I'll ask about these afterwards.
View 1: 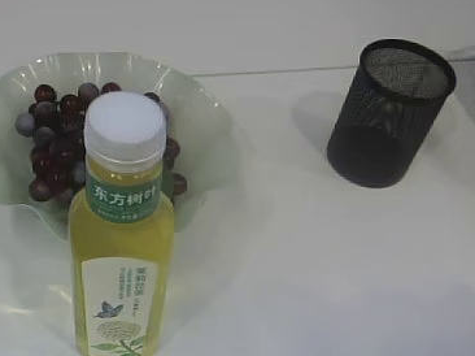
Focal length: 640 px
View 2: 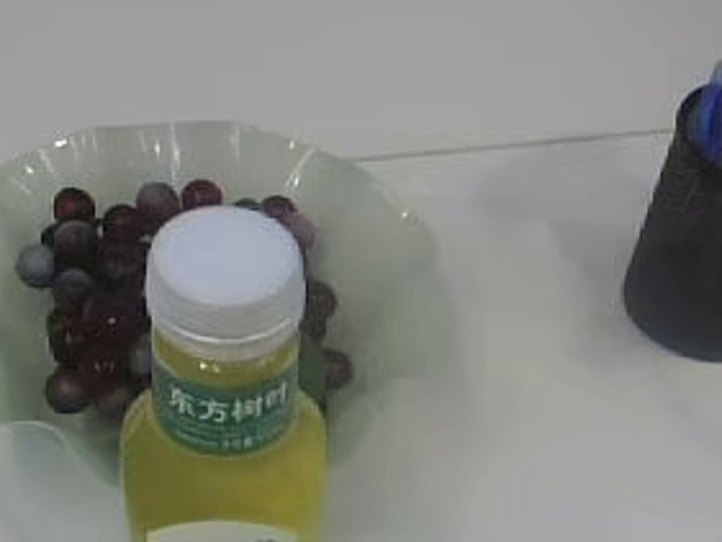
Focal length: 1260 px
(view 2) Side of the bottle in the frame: left.
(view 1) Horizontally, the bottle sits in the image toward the left.
